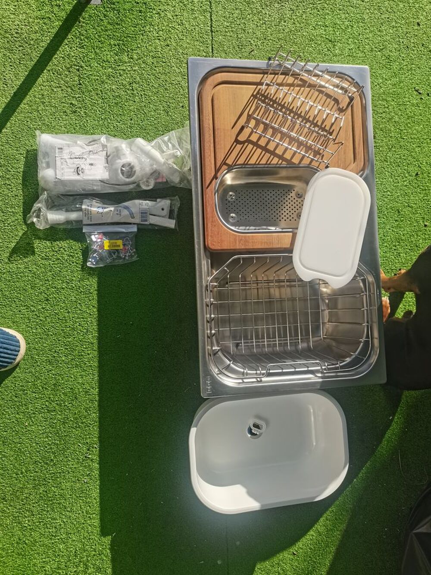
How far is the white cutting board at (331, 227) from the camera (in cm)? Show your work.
Opposite edges: (344, 169), (320, 280)
True size: about 29.7 cm
Size in pixels = sqrt((344 - 320)^2 + (280 - 169)^2) = 114 px
Focal length: about 430 px
Distance = focal length * true size / size in pixels = 430 * 29.7 / 114 = 112.0 cm
